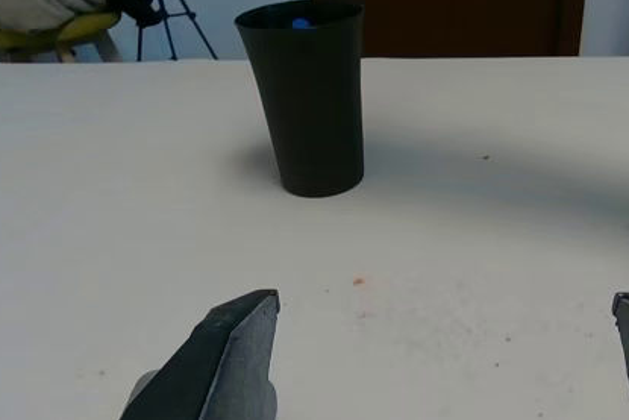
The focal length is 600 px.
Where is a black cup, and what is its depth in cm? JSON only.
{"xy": [303, 43], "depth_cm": 33.1}
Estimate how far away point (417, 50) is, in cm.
206.0
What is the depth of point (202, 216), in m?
0.392
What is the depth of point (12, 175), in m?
0.471
